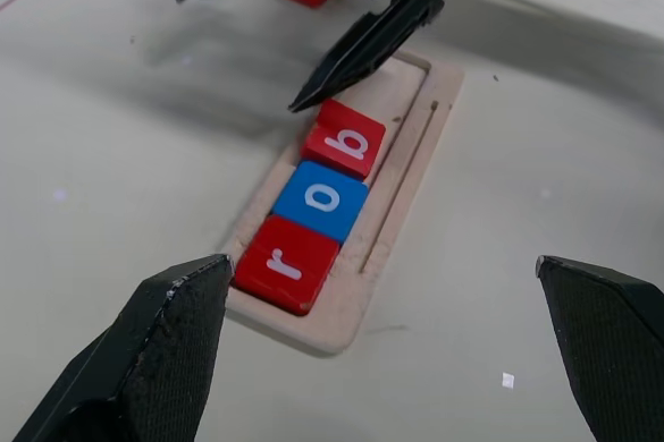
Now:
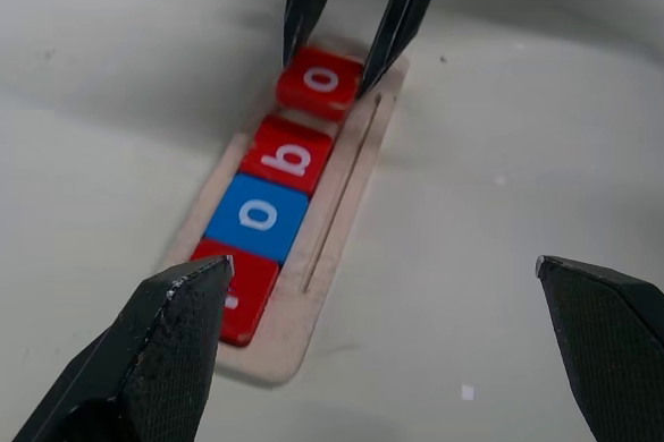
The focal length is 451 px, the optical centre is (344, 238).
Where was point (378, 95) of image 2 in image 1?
[434, 102]
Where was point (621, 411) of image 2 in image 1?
on the gripper
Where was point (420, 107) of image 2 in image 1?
[473, 116]
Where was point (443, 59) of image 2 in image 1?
[495, 78]
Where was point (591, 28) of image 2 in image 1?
[635, 61]
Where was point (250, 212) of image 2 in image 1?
[315, 194]
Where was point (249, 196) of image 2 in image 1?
[314, 179]
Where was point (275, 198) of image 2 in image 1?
[338, 184]
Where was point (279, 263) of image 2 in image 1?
[339, 243]
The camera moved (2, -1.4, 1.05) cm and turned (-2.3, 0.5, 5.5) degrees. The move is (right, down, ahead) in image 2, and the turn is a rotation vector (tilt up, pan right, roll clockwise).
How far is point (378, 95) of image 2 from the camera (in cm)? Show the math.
In image 1: (434, 102)
Lens distortion: small
Corrected for the turn = (434, 102) rotated by (2.3, -0.5, -5.5) degrees = (417, 74)
Parallax in x = 417 - 378 = 39 px
Pixels from centre = 417 - 344 = 73 px
Depth = (focal length * move right - pixels from centre * move ahead) / parallax = (451 * 2 - 73 * 1.05) / 39 = (902 - 76.65) / 39 = 825.35 / 39 = 21.2 cm
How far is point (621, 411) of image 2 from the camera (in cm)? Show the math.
In image 1: it moves with the camera, so can't triangulate
Estimated depth: about 7.2 cm
